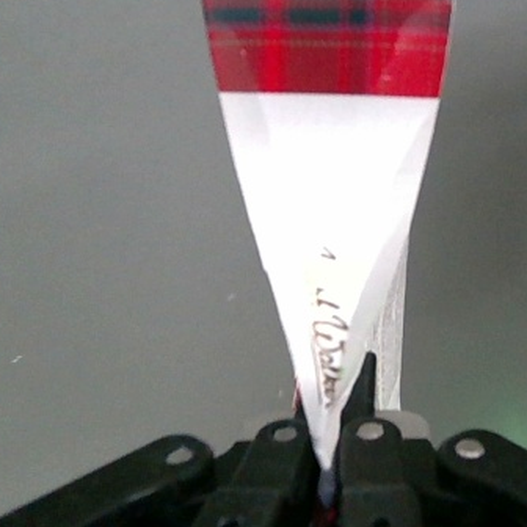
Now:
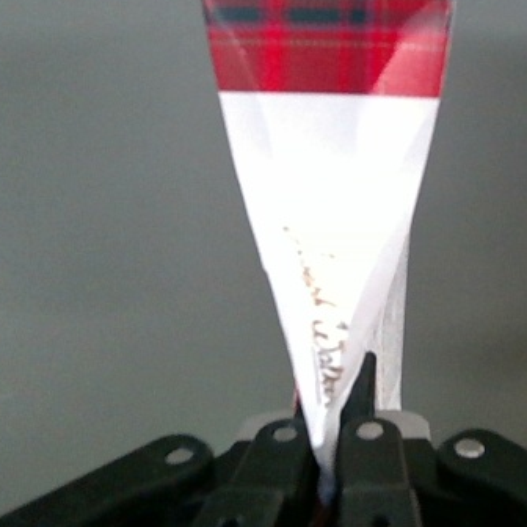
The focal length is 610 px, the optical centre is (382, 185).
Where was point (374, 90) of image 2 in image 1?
moved
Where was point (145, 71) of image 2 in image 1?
out of view
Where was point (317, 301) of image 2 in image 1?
moved
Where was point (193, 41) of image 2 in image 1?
out of view
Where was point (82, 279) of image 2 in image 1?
hidden
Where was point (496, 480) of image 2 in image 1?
on the gripper
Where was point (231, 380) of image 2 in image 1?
out of view
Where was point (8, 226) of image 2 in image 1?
hidden
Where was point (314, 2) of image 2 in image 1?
moved
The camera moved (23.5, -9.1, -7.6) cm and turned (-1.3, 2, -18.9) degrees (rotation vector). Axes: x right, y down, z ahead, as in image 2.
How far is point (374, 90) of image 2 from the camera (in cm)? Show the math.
In image 1: it moved, so can't triangulate
Estimated depth ≈ 12.6 cm
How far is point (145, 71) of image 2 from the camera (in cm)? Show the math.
In image 1: out of view, so can't triangulate
Estimated depth ≈ 50.4 cm
